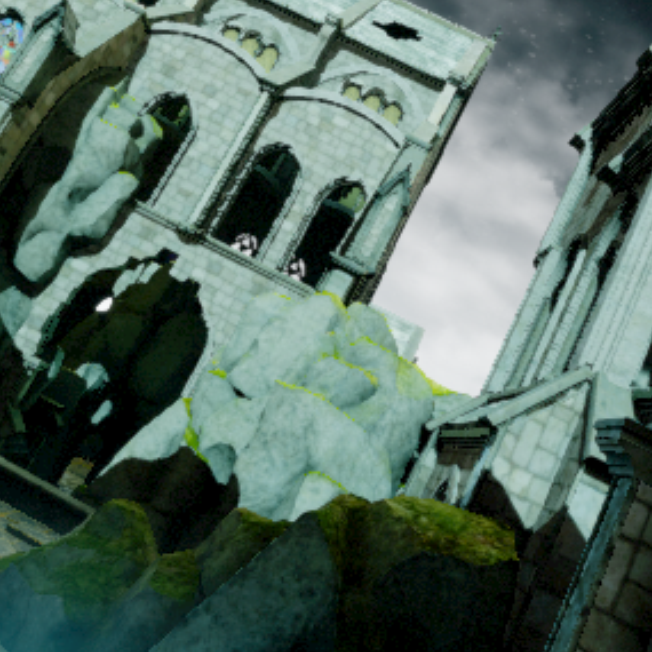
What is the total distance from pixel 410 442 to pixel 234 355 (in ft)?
17.9

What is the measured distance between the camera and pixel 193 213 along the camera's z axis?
25.9m

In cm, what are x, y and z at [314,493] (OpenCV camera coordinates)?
(-24, 366, 1681)

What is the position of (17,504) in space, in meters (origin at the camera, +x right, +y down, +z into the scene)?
(-7.34, 4.16, 17.93)

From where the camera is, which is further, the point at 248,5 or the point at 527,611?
the point at 248,5

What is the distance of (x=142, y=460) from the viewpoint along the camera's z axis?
64.3 ft

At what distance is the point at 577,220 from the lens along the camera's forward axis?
19.2 meters

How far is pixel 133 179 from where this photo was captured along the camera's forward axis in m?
25.8

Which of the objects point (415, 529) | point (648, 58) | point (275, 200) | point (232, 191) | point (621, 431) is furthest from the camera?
point (275, 200)

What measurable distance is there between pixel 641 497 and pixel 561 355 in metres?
8.62

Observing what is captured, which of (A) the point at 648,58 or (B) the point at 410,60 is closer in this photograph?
(A) the point at 648,58

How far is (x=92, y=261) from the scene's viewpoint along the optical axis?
2596cm

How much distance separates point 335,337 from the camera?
20.1 m

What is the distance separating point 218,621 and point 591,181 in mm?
15833

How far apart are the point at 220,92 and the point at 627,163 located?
16769mm

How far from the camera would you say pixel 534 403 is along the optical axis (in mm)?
11634

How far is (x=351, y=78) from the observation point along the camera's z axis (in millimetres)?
31027

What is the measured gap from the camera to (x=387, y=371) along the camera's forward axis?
18966 mm

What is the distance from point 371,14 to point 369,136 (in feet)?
35.5

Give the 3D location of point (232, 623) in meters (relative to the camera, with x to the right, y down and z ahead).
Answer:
(-1.08, 3.40, 8.84)

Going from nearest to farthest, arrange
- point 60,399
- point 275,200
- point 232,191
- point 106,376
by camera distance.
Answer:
point 232,191 → point 60,399 → point 106,376 → point 275,200

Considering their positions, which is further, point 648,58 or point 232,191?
point 232,191

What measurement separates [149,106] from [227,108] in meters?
2.91
